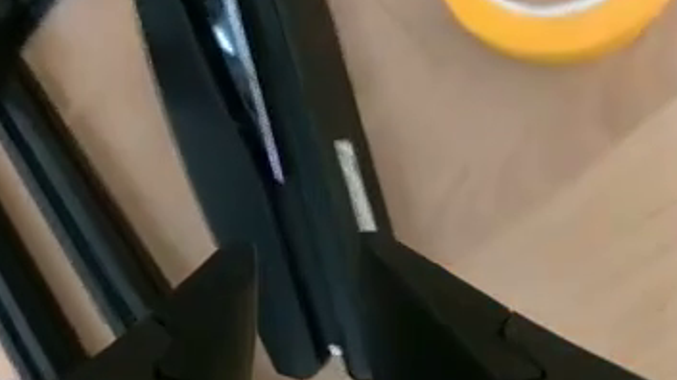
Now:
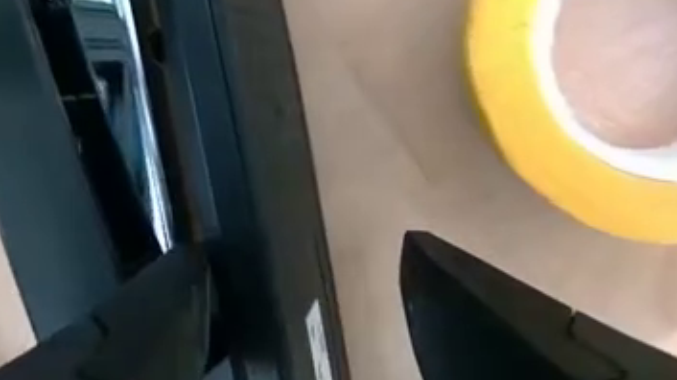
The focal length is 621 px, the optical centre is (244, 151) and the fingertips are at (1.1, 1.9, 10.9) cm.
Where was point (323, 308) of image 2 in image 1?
[354, 145]
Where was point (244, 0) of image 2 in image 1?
out of view
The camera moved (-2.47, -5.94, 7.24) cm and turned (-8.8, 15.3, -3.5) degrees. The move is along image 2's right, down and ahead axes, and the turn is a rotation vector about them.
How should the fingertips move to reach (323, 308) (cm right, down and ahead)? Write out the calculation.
Match in image 1: (354, 145)
Lens distortion: small
Without the rotation = (354, 145) rotated by (8.8, -15.3, 3.5) degrees = (190, 51)
Disparity in y = 51 − 308 = -257 px
Pixels from centre = 51 − 151 = -100 px
Depth = (focal length × move down − pixels from centre × move ahead) ÷ disparity = (621 × (-5.94) − (-100) × 7.24) ÷ (-257) = (-3688.74 − (-724)) ÷ (-257) = -2964.74 ÷ (-257) = 11.5 cm
Right of the camera = (x − centre x) × depth ÷ focal length = (323 − 244) × 11.5 ÷ 621 = 1.5 cm
Down from the camera = (y − centre y) × depth ÷ focal length = (308 − 151) × 11.5 ÷ 621 = 2.9 cm
From the fingertips = (right, down, depth) − fingertips = (1.5, 2.9, 11.5) − (1.1, 1.9, 10.9) = (0.4, 1.0, 0.6) cm
Between the fingers? maybe
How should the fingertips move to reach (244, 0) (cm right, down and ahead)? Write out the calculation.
Match in image 1: out of view, so can't triangulate
Depth by eye ≈ 9.9 cm
Right of the camera = (x − centre x) × depth ÷ focal length = (244 − 244) × 9.9 ÷ 621 = 0.0 cm
Down from the camera = (y − centre y) × depth ÷ focal length = (0 − 151) × 9.9 ÷ 621 = -2.4 cm
From the fingertips = (right, down, depth) − fingertips = (0.0, -2.4, 9.9) − (1.1, 1.9, 10.9) = (-1.1, -4.3, -1.0) cm
Between the fingers? no
